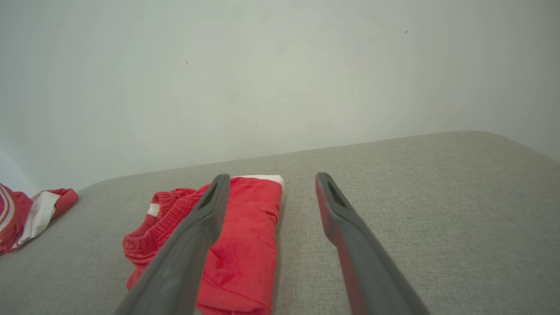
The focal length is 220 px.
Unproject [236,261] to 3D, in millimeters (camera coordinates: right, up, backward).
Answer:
(-41, -84, -202)

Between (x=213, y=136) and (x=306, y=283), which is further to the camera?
(x=213, y=136)

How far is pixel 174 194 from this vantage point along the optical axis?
0.951 feet

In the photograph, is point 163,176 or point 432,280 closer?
point 432,280

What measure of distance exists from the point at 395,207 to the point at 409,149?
179 millimetres

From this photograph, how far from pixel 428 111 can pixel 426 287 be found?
0.550 metres

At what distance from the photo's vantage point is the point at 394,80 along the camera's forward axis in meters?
0.552

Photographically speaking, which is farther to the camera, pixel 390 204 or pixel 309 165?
pixel 309 165

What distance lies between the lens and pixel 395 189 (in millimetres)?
293

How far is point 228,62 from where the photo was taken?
587mm

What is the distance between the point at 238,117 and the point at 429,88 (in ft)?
1.748

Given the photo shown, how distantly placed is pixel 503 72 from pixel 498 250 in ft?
1.877

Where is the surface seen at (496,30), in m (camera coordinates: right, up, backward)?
(0.513, 0.337, -0.470)

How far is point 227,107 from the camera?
64.5 centimetres

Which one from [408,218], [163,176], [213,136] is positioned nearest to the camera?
[408,218]

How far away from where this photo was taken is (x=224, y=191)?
0.329 feet

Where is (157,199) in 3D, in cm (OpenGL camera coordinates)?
(-16.5, -3.5, -28.8)

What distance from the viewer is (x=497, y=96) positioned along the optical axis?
529 millimetres

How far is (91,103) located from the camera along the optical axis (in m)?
0.699

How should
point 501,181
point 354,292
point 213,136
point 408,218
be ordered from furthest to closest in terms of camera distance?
point 213,136 → point 501,181 → point 408,218 → point 354,292

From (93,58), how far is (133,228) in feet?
2.053

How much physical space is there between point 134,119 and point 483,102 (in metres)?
1.033

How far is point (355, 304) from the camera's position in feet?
0.210
